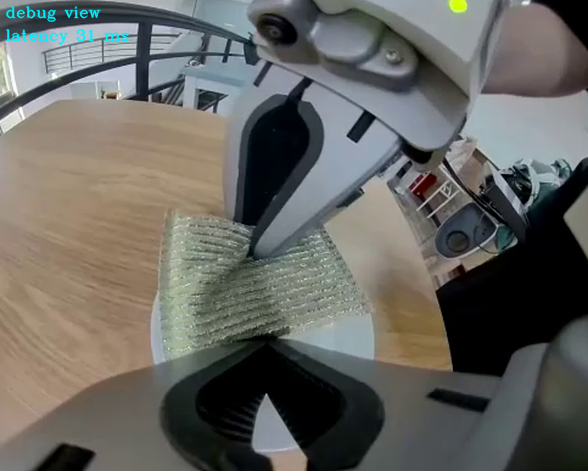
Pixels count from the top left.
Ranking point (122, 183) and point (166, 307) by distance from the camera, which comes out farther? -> Of point (122, 183) and point (166, 307), the one with the larger depth is point (122, 183).
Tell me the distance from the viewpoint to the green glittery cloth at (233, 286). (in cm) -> Seen from the camera, the green glittery cloth at (233, 286) lies at a depth of 9.6 centimetres.
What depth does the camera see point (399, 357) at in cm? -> Point (399, 357) is at a depth of 14.3 centimetres.
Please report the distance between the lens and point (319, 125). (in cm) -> Point (319, 125) sits 8.1 centimetres from the camera.
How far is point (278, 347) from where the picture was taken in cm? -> From the look of it, point (278, 347) is 9.3 centimetres from the camera.
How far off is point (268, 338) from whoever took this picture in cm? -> Measured from the camera, point (268, 338) is 10.2 centimetres away.
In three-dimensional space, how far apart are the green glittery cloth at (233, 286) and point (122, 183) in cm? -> The straight-line distance between the green glittery cloth at (233, 286) and point (122, 183) is 15.5 centimetres.
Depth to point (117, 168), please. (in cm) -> In camera coordinates, point (117, 168) has a depth of 13.6 centimetres.
